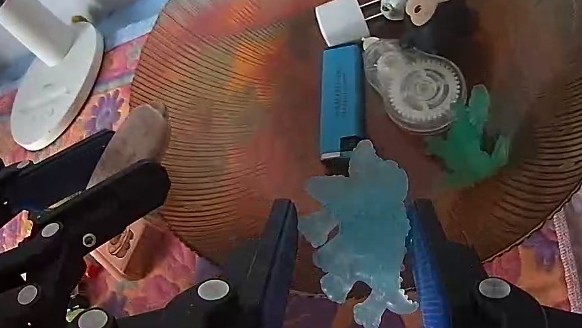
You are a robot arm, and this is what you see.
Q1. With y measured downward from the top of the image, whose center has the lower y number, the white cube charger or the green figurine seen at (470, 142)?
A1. the white cube charger

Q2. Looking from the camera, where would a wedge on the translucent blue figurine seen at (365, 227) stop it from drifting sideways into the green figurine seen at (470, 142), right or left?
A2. right

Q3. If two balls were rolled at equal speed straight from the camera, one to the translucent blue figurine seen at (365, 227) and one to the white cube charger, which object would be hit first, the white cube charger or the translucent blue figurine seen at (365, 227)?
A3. the translucent blue figurine

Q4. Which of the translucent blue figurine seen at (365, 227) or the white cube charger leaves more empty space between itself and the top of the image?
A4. the translucent blue figurine

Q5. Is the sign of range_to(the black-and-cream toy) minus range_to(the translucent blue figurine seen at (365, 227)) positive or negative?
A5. positive

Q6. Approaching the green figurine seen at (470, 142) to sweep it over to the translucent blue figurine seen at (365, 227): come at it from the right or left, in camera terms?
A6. right

